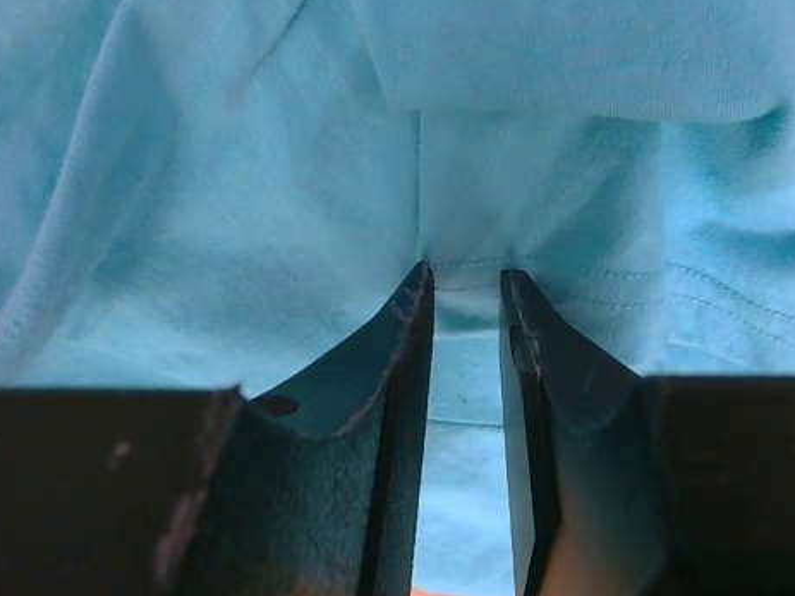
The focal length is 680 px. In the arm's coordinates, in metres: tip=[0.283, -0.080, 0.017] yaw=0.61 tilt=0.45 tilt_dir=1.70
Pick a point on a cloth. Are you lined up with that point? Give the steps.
Cloth: pixel (679, 52)
Where the gripper would land: (469, 285)
Gap right in the picture ≈ 0.033 m
Gap up in the picture ≈ 0.055 m
Picture right, in the arm's axes = (cos(yaw), sin(yaw)) = (cos(0.61), sin(0.61)) = (0.820, 0.573)
Picture up, in the arm's axes = (-sin(yaw), cos(yaw)) = (-0.573, 0.820)
Move = gap right × picture right + gap up × picture up = 0.033 × (0.820, 0.573) + 0.055 × (-0.573, 0.820) = (-0.004, 0.064) m
New position = tip + move = (0.283, -0.080) + (-0.004, 0.064) = (0.279, -0.016) m
Length of the move = √((-0.004)² + 0.064²) = 0.064 m
Lined up (within 0.02 m)? 0.064 ≥ 0.02, so no
